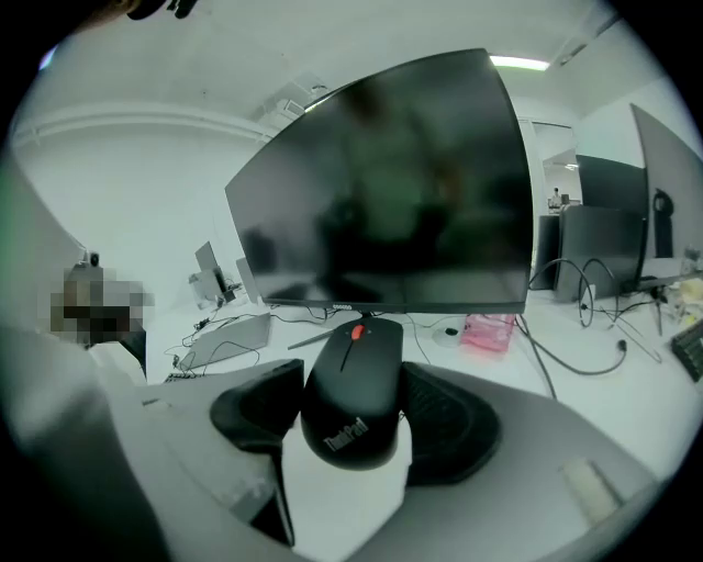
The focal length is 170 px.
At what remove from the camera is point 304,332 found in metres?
0.470

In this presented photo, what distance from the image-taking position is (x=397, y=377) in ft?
0.262

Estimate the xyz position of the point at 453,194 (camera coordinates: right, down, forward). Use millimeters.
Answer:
(123, -105, 173)

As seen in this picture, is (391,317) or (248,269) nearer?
(391,317)

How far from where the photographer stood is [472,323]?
29.4 cm

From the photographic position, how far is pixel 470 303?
0.703 ft

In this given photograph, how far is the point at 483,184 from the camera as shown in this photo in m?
0.150

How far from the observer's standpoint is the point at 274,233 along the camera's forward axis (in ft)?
1.122

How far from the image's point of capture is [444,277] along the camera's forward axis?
0.220 m

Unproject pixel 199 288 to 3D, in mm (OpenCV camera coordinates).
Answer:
(-1139, 59, 972)

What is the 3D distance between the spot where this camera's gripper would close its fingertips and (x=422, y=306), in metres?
0.189

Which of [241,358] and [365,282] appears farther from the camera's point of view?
[241,358]

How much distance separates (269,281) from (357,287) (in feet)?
0.883

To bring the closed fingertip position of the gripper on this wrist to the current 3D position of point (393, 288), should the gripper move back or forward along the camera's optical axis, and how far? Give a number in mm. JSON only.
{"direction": "forward", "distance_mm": 159}

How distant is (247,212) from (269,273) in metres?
0.168

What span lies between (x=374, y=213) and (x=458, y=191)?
116 millimetres

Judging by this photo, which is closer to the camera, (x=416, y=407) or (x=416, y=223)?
(x=416, y=407)

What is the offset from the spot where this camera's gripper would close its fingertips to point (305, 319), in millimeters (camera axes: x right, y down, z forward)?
(-152, 82, 434)

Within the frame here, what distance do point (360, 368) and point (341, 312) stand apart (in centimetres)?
46.9

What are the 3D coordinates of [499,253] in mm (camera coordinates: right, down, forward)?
(188, -35, 171)

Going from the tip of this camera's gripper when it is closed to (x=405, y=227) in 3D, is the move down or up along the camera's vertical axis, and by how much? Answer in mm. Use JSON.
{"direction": "up", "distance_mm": 125}

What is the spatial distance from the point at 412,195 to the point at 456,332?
0.305 m

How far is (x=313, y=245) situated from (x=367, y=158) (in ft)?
0.573

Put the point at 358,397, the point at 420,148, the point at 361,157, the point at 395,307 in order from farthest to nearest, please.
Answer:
1. the point at 395,307
2. the point at 361,157
3. the point at 420,148
4. the point at 358,397

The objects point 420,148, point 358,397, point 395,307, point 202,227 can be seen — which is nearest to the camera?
point 358,397

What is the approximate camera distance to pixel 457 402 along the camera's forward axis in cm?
4.5

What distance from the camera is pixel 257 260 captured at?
416 mm
